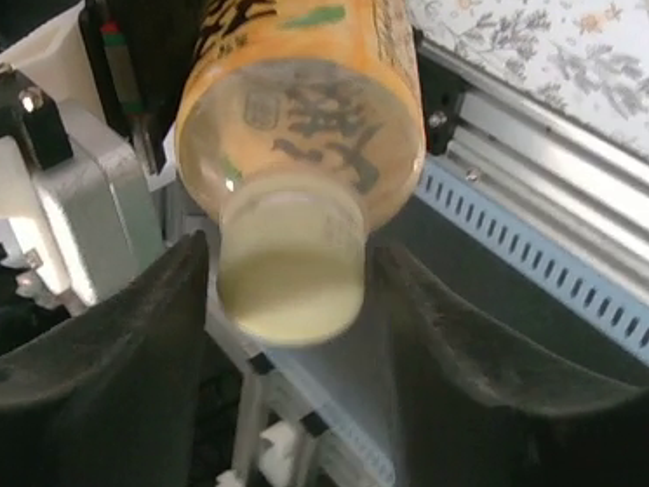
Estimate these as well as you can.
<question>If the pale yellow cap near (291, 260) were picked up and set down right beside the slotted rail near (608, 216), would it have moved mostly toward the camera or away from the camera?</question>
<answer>away from the camera</answer>
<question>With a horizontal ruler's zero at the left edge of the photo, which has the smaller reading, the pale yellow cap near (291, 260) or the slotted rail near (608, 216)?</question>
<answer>the pale yellow cap</answer>
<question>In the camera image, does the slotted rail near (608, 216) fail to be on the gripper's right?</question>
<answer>no</answer>
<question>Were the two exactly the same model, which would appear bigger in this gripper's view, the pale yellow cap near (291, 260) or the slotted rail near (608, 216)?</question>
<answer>the pale yellow cap</answer>
